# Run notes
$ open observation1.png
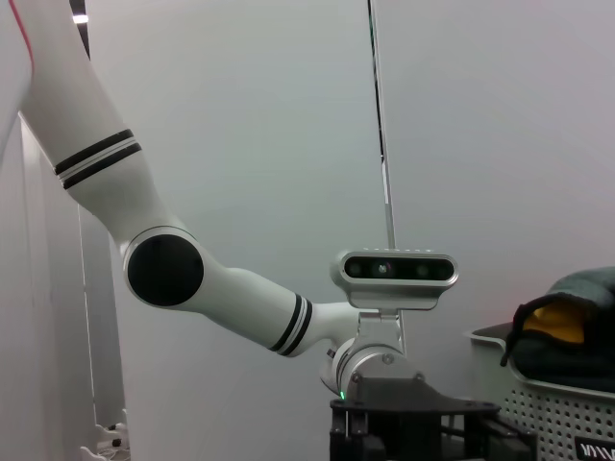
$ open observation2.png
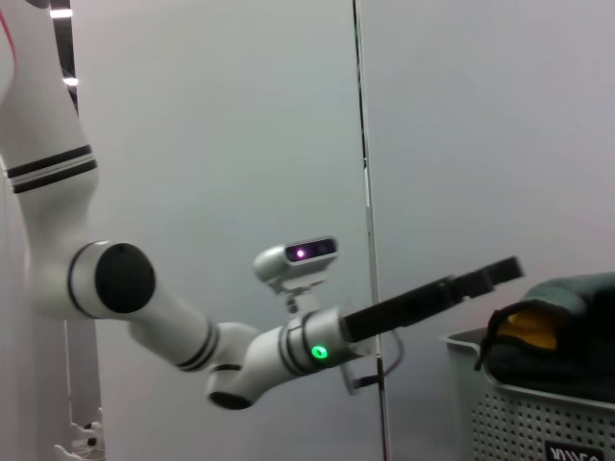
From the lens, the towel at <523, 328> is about 57 cm away.
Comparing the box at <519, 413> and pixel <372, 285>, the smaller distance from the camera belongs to the box at <519, 413>.
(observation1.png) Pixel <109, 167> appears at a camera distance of 44 cm.
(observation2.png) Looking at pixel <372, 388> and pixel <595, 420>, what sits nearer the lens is pixel <595, 420>.
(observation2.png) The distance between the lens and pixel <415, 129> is 73 cm.
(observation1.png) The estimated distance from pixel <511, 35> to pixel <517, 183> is 18 cm.
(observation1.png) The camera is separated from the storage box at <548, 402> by 53 cm.
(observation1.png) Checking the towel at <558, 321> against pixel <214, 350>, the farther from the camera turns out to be pixel <214, 350>.
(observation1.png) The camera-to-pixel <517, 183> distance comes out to 70 cm.
